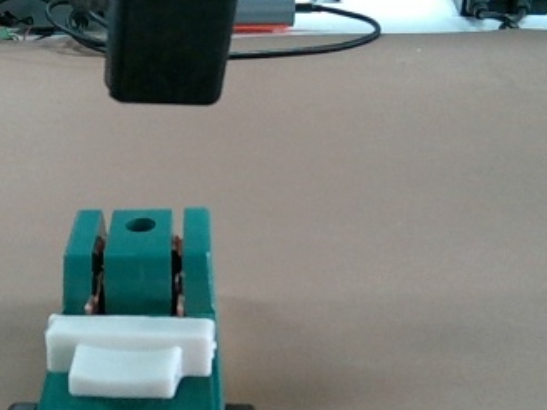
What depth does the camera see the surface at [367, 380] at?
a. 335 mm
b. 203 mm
b
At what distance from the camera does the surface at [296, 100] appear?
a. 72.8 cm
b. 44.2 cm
b
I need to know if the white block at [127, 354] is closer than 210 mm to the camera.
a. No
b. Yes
b
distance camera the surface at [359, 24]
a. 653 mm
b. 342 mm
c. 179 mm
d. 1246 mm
a
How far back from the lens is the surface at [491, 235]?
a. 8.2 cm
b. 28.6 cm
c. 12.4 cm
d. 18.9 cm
b
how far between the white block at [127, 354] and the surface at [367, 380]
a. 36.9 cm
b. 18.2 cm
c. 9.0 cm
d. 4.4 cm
c
